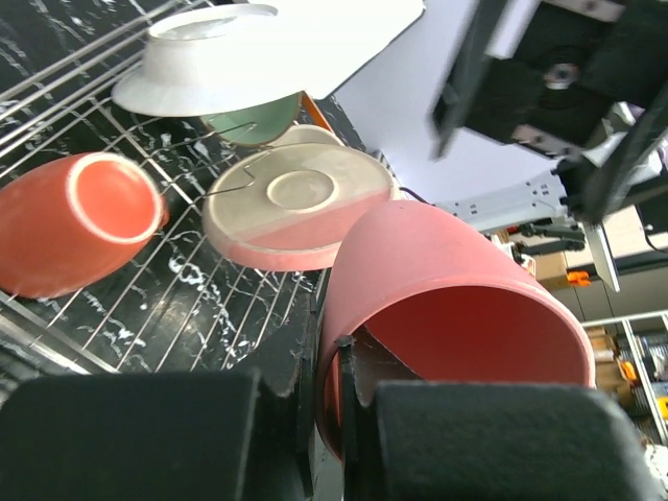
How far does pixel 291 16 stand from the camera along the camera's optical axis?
35.7 centimetres

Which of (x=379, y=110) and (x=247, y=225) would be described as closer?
(x=247, y=225)

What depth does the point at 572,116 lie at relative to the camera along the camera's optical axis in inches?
10.54

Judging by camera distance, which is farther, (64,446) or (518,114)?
(518,114)

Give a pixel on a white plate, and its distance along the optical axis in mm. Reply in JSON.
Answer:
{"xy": [210, 72], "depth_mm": 313}

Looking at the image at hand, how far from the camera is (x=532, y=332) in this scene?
13.5 cm

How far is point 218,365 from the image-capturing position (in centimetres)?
42.8

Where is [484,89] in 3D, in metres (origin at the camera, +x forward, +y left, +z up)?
(0.270, -0.100, 0.110)

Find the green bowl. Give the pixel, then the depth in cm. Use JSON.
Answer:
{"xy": [256, 117], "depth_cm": 47.0}

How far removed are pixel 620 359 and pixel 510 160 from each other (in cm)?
445.0

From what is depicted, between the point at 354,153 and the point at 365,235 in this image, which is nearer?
the point at 365,235

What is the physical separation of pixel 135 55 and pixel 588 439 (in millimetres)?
528

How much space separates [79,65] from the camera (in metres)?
0.385

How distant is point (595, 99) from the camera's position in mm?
256

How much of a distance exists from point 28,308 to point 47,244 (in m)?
0.105

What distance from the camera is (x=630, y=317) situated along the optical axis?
433.7 cm

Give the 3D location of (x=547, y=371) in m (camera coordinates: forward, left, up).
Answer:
(0.129, -0.068, -0.037)

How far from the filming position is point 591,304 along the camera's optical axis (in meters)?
4.699

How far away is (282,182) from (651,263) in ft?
16.427
